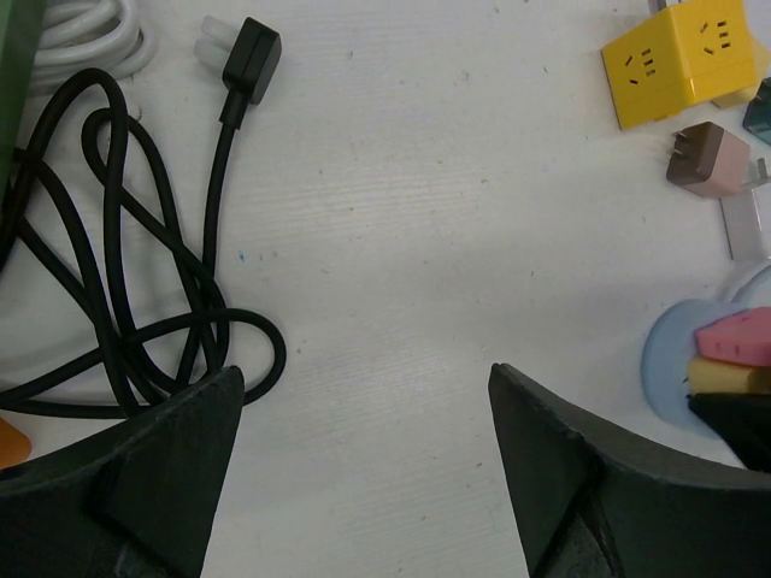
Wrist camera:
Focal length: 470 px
**Question:** Rotate the picture so its left edge becomes the top. Is the yellow cube socket now below or above the black plug?
**Answer:** Below.

**Question:** If the arm must approach the black plug from the side without crossing over the yellow cube socket in the image, should it come from the left or right?
**Answer:** Left.

**Question:** After a vertical flip of this frame, where would the brown adapter appear: left or right?
**Answer:** Right.

**Question:** Right or left: which direction should I push the brown adapter to close its gap with the photo's centre line?
**Answer:** Left.

